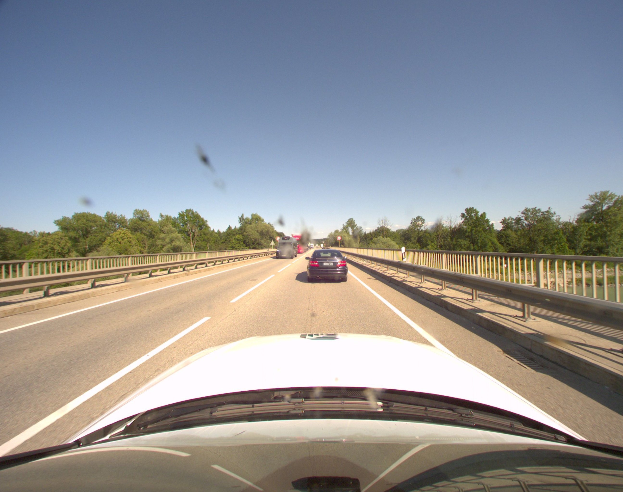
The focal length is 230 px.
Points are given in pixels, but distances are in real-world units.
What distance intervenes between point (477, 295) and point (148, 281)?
11.6 m

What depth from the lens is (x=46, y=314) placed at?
5.38 metres

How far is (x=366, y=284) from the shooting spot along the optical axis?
29.5 ft

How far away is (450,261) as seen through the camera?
326 inches

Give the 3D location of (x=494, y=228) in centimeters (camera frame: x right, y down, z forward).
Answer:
(5918, -515, 7713)

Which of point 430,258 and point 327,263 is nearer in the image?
point 327,263

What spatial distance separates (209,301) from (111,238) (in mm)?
93012

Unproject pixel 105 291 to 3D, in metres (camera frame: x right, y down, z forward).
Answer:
(-6.94, 1.52, 7.70)

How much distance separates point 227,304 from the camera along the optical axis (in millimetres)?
6218

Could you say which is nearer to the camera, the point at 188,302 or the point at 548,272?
the point at 548,272

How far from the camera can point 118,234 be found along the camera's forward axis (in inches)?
3042

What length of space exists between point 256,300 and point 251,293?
3.55 ft

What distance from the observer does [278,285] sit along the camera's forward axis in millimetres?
9100

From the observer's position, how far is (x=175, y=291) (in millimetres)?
8092

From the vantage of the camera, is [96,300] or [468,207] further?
[468,207]

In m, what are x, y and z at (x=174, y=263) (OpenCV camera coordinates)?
(-7.21, 0.93, 11.86)

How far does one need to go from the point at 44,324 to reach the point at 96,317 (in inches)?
30.1

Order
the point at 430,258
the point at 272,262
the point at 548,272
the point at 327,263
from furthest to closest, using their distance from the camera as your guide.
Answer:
the point at 272,262
the point at 430,258
the point at 327,263
the point at 548,272

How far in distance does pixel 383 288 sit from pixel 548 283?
4261 mm

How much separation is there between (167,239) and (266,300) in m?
71.0

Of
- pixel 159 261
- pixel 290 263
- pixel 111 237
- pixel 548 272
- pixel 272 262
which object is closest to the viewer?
pixel 548 272

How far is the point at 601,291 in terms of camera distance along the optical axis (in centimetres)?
388

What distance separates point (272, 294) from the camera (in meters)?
7.45
